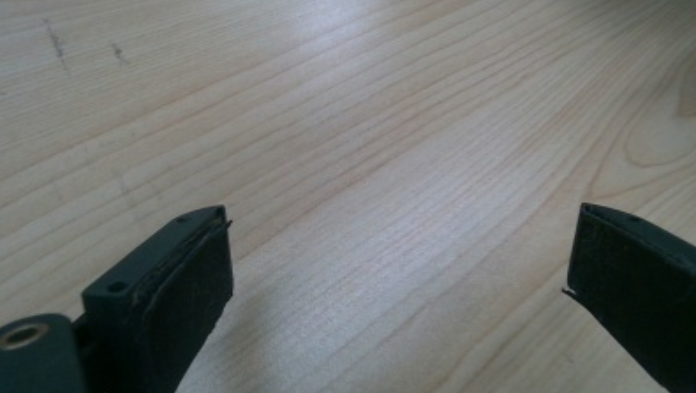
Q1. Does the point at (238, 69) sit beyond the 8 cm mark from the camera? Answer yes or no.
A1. yes

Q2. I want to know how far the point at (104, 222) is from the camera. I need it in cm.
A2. 12.7

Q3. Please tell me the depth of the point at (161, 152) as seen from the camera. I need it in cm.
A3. 14.2

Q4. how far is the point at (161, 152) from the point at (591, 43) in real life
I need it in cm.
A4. 20.4

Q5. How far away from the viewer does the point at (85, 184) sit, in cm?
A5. 13.4

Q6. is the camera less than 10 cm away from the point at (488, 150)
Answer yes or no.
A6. no

